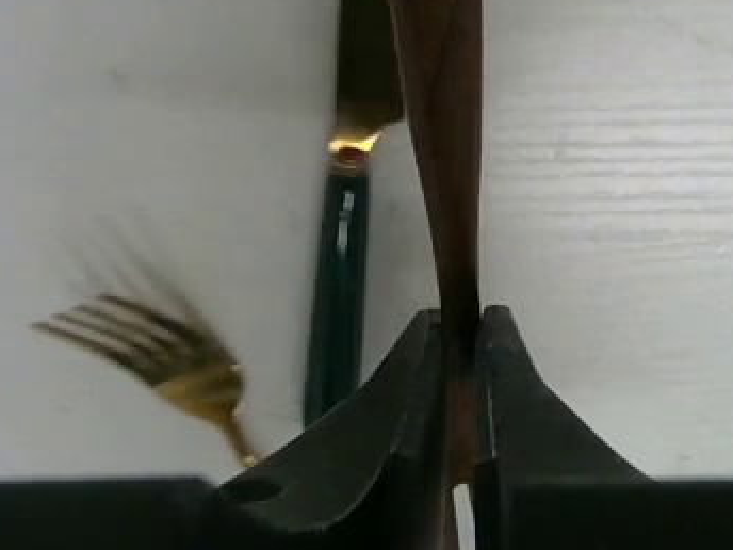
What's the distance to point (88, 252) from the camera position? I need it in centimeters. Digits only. 21.6
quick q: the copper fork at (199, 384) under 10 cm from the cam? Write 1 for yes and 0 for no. 0
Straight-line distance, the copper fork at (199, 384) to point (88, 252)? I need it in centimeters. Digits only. 4.6
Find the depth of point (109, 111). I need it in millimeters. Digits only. 195
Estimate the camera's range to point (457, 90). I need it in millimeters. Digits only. 108
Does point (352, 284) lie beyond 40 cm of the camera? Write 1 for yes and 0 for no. 0
